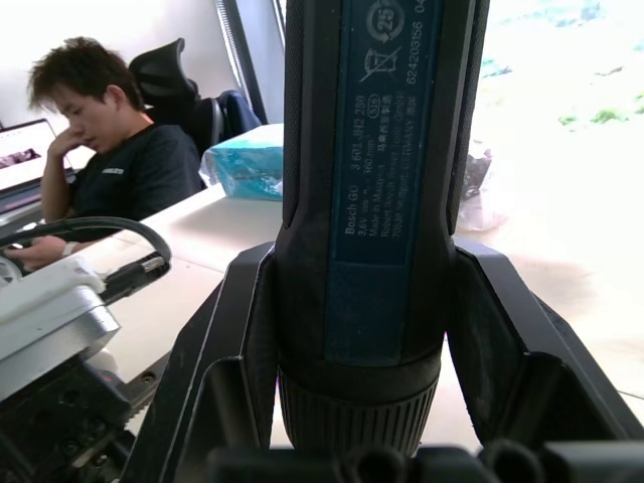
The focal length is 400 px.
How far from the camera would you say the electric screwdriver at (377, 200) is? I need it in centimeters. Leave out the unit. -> 6.6
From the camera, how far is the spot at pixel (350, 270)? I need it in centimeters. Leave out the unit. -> 7.1
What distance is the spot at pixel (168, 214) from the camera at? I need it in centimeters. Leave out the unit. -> 69.4
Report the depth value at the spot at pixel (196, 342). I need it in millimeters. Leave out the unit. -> 61
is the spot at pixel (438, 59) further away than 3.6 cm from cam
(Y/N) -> Y.
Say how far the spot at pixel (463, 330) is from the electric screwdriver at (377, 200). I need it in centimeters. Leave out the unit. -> 3.1
